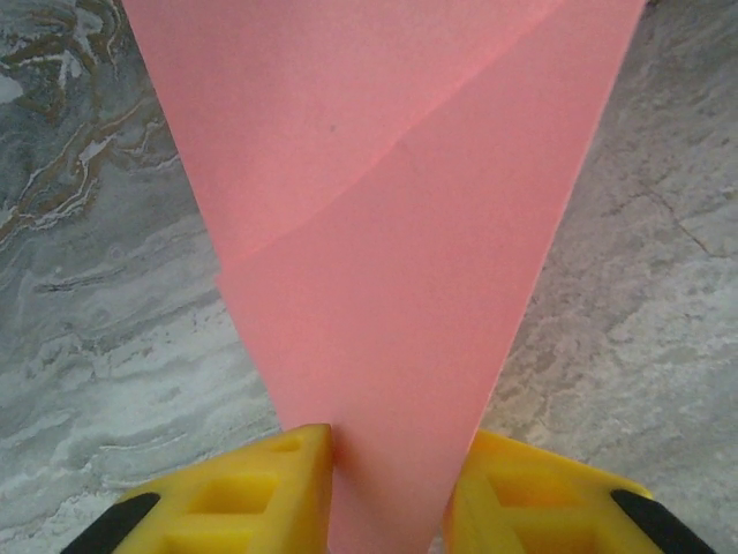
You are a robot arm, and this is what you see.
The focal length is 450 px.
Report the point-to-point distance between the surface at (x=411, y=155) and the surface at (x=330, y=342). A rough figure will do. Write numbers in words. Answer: four centimetres
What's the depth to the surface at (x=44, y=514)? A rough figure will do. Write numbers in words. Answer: twelve centimetres
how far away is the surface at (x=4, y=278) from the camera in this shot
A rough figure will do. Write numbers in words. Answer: twelve centimetres
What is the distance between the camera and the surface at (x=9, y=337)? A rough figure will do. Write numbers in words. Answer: twelve centimetres
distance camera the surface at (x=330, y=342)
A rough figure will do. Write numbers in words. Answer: nine centimetres
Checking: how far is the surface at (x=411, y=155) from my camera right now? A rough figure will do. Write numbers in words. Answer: nine centimetres
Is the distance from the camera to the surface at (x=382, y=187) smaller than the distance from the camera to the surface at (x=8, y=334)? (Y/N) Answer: Y
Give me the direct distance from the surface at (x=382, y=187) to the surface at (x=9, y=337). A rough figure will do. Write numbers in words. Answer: eleven centimetres
